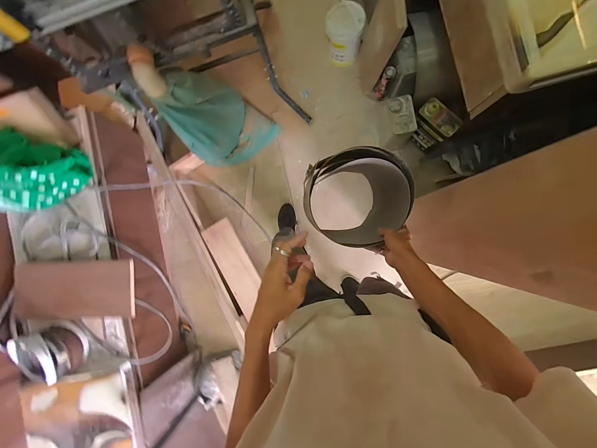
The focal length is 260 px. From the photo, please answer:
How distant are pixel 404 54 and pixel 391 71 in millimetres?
88

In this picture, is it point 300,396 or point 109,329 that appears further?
point 109,329

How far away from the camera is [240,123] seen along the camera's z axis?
123.0 centimetres

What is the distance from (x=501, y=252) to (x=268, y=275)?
0.395m

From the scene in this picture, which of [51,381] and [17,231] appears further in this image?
[17,231]

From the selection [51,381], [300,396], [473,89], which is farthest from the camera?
[51,381]

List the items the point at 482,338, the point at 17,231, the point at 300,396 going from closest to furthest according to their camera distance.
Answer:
1. the point at 300,396
2. the point at 482,338
3. the point at 17,231

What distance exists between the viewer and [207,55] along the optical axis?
89.2 cm

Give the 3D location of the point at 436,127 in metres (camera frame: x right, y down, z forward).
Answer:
(0.558, -0.391, 1.073)

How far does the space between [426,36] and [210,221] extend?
1.222 meters

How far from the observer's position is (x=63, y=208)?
105.3cm

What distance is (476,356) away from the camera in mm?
372

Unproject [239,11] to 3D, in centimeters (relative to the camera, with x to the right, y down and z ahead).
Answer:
(-18.5, -66.3, 82.7)

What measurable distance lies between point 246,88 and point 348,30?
0.552 metres

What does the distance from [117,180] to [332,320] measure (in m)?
1.239

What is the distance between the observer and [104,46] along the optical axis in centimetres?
107.9

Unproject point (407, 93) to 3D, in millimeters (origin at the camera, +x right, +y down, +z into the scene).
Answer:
(466, -556, 1128)

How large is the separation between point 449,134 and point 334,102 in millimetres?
573

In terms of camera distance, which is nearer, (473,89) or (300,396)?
(300,396)

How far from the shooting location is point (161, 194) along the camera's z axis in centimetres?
149.8

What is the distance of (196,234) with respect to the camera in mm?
1369

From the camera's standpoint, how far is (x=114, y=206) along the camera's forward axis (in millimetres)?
1173

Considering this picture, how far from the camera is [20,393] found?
102.7 cm
